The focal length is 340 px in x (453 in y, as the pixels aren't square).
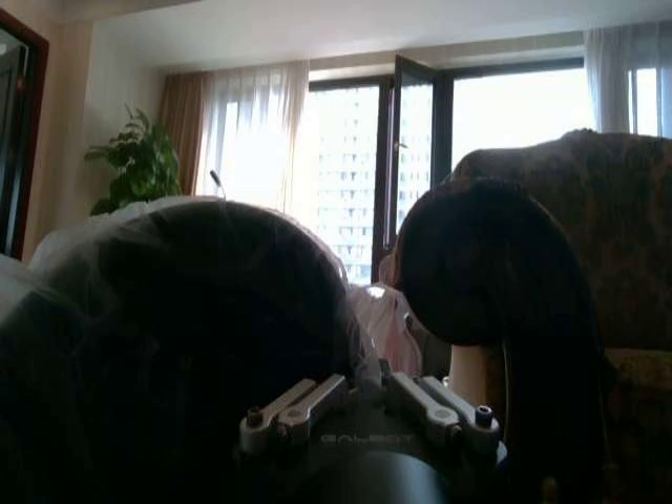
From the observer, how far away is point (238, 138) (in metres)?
3.670

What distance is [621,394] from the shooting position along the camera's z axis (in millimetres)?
496

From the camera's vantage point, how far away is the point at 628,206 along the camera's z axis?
100.2 centimetres

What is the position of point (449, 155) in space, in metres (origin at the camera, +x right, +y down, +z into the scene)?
(1.078, -0.742, 3.282)

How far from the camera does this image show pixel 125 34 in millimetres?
3277

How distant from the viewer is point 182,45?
3.428m

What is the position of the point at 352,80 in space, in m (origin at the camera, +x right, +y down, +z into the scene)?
(0.153, -1.411, 3.600)

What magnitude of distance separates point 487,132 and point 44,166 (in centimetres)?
401.6

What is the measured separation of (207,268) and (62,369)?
86mm

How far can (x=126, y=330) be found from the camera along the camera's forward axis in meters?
0.205

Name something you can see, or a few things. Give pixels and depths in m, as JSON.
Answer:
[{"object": "bin", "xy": [179, 336], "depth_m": 0.216}]

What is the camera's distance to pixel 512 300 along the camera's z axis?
0.551 metres

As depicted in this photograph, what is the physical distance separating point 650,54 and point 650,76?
0.460 feet

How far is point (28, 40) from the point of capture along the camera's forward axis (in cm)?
292.8

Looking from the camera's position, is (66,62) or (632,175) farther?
(66,62)

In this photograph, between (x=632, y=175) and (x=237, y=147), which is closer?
(x=632, y=175)

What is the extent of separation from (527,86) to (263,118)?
103.10 inches

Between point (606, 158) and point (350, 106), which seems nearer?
point (606, 158)
